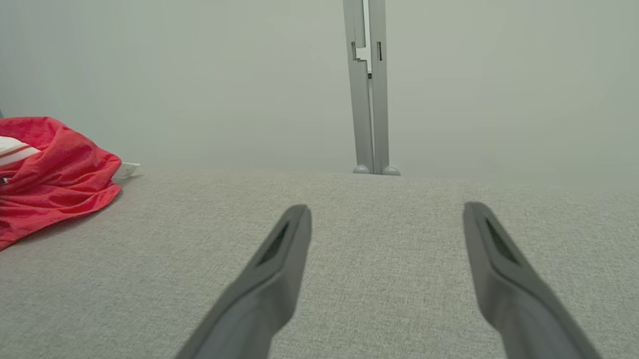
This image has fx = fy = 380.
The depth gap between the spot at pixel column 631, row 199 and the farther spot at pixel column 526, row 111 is 309 mm.
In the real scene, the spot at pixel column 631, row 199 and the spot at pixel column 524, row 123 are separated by 350 mm, point to point.
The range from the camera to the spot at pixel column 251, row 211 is 433 mm.
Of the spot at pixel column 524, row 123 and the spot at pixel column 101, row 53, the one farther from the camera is the spot at pixel column 101, row 53.
